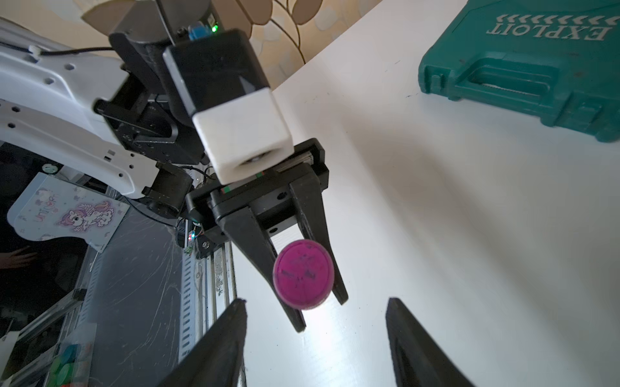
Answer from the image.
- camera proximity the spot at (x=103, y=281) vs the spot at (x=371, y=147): the spot at (x=371, y=147)
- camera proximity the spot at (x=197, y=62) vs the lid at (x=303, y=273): the spot at (x=197, y=62)
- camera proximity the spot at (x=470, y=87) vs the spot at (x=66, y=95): the spot at (x=66, y=95)
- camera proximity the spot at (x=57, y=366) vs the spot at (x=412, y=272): the spot at (x=412, y=272)
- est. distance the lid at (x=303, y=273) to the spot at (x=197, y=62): 4 inches
